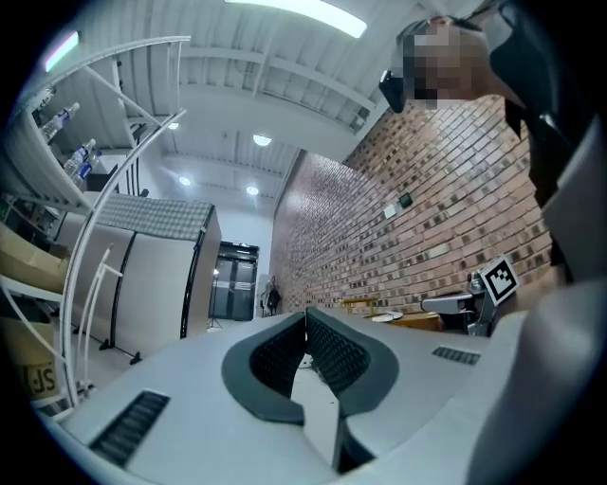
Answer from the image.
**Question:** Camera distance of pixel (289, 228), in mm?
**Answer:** 3825

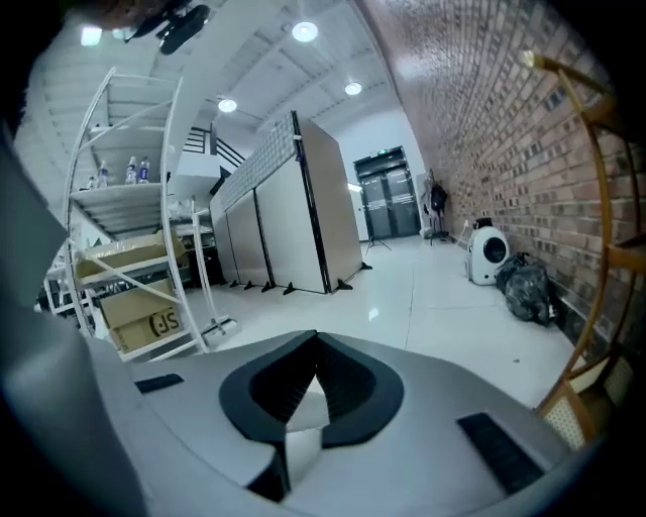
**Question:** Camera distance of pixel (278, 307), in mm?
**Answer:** 1268

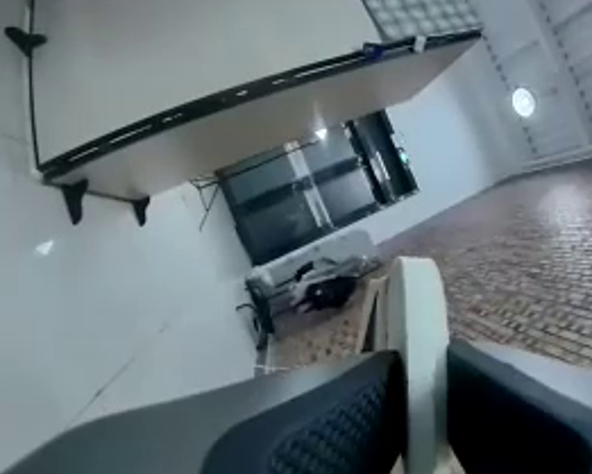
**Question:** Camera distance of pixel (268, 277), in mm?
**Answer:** 4867

